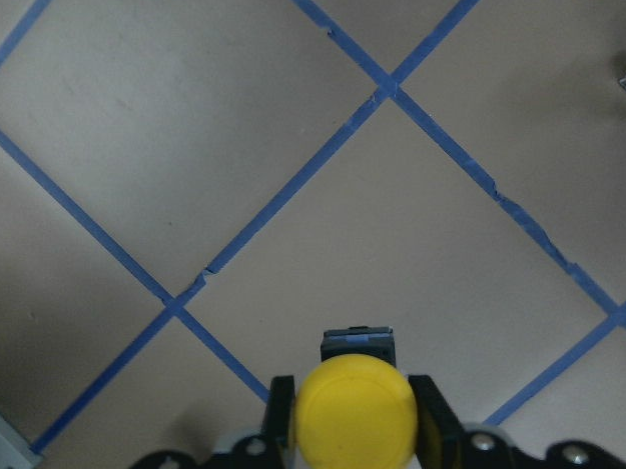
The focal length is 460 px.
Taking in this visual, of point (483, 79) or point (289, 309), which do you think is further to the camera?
point (289, 309)

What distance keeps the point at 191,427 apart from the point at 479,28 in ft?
1.259

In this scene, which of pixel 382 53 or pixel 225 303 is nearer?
pixel 382 53

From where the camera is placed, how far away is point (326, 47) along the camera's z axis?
336 millimetres

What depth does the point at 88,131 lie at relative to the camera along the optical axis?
1.208 ft

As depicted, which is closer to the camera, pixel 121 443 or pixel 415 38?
pixel 415 38

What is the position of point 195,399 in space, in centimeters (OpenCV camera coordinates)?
(-9.8, 13.8, 38.8)

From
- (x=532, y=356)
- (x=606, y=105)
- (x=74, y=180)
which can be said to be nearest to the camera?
(x=606, y=105)

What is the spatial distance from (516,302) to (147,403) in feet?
1.018

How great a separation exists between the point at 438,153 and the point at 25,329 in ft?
1.217

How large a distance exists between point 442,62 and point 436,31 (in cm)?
2.2

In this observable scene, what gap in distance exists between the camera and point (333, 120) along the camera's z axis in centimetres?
34.3

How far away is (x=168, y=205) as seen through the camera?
1.208ft

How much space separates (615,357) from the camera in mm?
339

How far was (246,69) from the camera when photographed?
1.135 feet

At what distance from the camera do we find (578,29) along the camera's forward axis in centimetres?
31.3

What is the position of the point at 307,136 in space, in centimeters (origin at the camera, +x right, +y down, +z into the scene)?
(-0.4, -7.4, 34.7)

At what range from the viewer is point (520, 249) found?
1.110ft

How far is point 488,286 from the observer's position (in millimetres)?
345

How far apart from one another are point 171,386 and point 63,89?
25.5 centimetres

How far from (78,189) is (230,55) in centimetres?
16.3

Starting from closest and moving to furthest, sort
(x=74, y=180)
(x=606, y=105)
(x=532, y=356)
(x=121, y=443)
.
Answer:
1. (x=606, y=105)
2. (x=532, y=356)
3. (x=74, y=180)
4. (x=121, y=443)

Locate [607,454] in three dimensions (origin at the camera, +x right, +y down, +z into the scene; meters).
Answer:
(0.068, 0.051, 0.105)
